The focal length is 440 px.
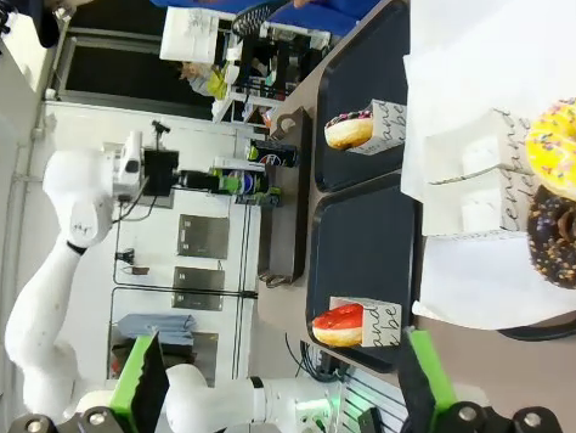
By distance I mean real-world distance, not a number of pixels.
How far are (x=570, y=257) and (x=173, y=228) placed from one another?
366.5 cm

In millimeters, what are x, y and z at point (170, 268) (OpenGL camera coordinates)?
(-1015, -447, -3705)

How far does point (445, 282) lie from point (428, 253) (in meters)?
0.044

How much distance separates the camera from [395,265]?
55.7cm

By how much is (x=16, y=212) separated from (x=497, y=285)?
3.919 m

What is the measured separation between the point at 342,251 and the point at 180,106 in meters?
3.601

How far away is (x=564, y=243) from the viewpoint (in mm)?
274

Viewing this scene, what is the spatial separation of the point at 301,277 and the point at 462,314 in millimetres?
475

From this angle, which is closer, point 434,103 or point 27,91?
point 434,103

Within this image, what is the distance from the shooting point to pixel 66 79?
3658mm

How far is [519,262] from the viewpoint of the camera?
35.1 centimetres

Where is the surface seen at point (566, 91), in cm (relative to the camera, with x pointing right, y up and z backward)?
(23.8, 10.6, -31.2)

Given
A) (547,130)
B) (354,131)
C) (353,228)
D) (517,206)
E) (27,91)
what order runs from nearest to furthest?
(547,130) < (517,206) < (354,131) < (353,228) < (27,91)

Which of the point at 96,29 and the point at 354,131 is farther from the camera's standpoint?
the point at 96,29

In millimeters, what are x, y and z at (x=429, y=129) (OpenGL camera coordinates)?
(152, 93, -451)

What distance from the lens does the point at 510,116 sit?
34.3cm

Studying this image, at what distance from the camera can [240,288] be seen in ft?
12.661

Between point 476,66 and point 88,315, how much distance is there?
12.431 ft

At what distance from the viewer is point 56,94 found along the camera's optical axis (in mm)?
3624

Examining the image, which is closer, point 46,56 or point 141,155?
point 141,155

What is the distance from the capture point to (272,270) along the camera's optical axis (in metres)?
0.978

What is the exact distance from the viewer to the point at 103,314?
3539 millimetres

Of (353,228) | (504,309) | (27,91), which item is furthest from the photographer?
(27,91)
